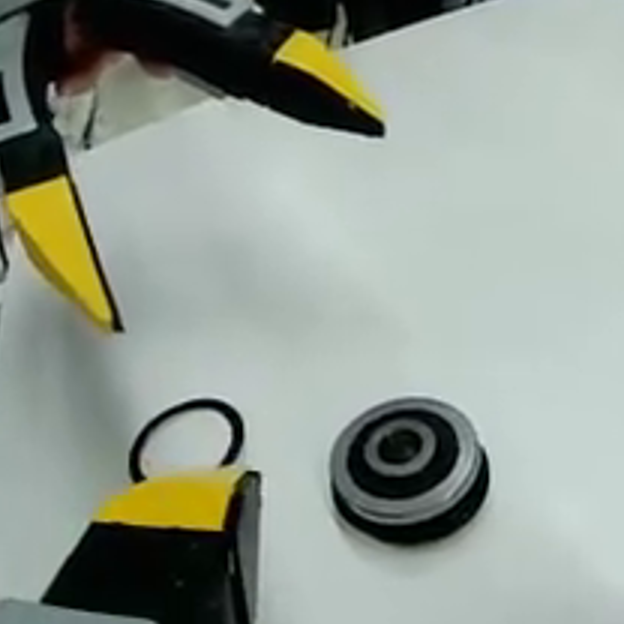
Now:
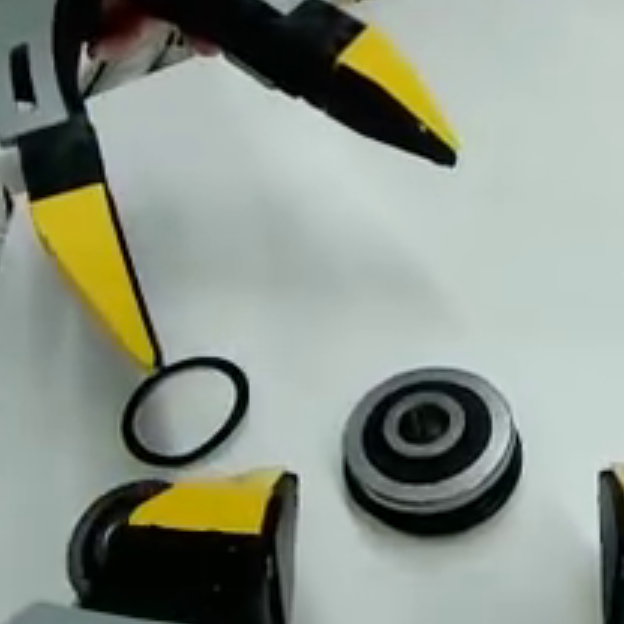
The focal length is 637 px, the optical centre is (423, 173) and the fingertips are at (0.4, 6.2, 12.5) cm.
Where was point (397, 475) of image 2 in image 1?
[378, 492]
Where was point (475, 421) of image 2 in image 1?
[444, 443]
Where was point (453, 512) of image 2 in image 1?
[428, 522]
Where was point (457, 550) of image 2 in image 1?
[434, 557]
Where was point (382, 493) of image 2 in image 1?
[365, 508]
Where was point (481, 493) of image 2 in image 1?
[452, 505]
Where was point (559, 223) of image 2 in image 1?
[519, 255]
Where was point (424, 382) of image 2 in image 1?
[400, 410]
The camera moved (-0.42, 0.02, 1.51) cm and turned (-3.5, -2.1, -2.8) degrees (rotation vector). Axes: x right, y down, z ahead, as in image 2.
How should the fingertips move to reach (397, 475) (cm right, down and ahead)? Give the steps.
Same point in image 1: (378, 492)
Lens distortion: too large to triangulate
Depth ≈ 13.6 cm
Right of the camera ≈ -0.6 cm
Down from the camera ≈ 7.0 cm
Offset = (right, down, depth) - fingertips = (-0.6, 7.0, 13.6) - (0.4, 6.2, 12.5) = (-1.0, 0.8, 1.1) cm
If I closed now, would that point be between the fingertips? maybe
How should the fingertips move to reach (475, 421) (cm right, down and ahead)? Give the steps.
Same point in image 1: (444, 443)
Lens distortion: too large to triangulate
Depth ≈ 14.5 cm
Right of the camera ≈ 1.2 cm
Down from the camera ≈ 6.0 cm
Offset = (right, down, depth) - fingertips = (1.2, 6.0, 14.5) - (0.4, 6.2, 12.5) = (0.8, -0.2, 2.0) cm
If I closed now, would that point be between the fingertips? no
